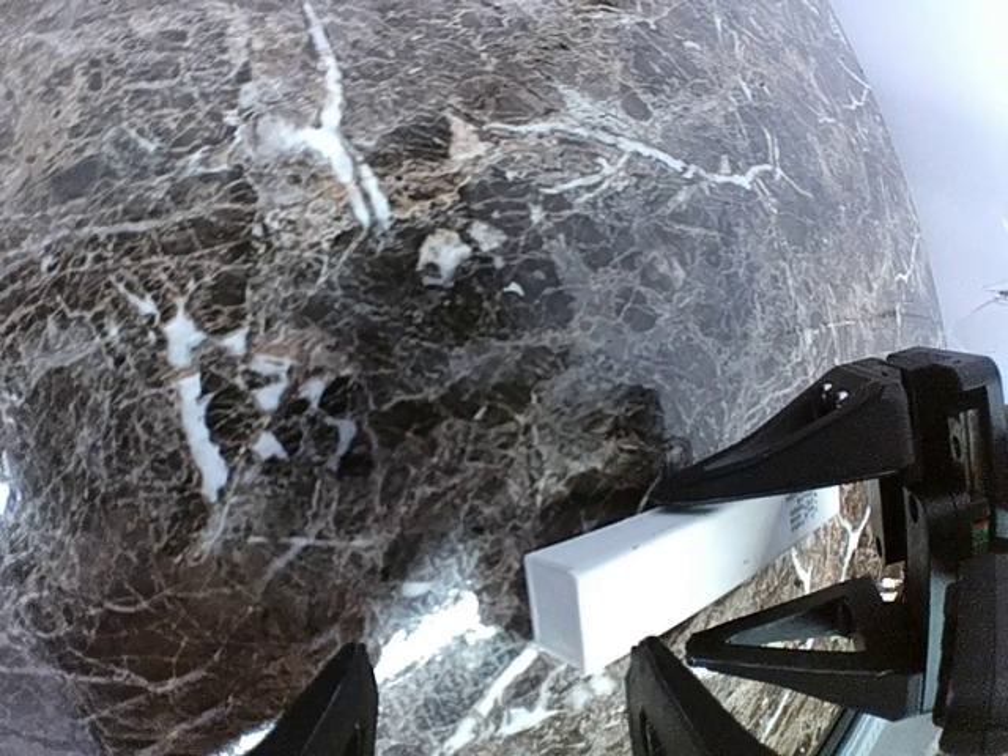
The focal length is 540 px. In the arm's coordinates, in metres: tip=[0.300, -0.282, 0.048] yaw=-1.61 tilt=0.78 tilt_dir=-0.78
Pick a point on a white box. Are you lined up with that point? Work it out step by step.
White box: at (615, 586)
Where the gripper would land if it went straight down: (422, 620)
Error right in the picture ≈ 0.038 m
Error up in the picture ≈ 0.007 m
Picture right, in the arm's axes = (cos(yaw), sin(yaw)) = (cos(-1.61), sin(-1.61)) = (-0.039, -0.999)
Picture up, in the arm's axes = (-sin(yaw), cos(yaw)) = (0.999, -0.039)
Move = error right × picture right + error up × picture up = 0.038 × (-0.039, -0.999) + 0.007 × (0.999, -0.039) = (0.006, -0.038) m
New position = tip + move = (0.300, -0.282) + (0.006, -0.038) = (0.306, -0.320) m
Distance to move = √(0.006² + (-0.038)²) = 0.038 m
Lined up (within 0.02 m)? 0.038 ≥ 0.02, so no
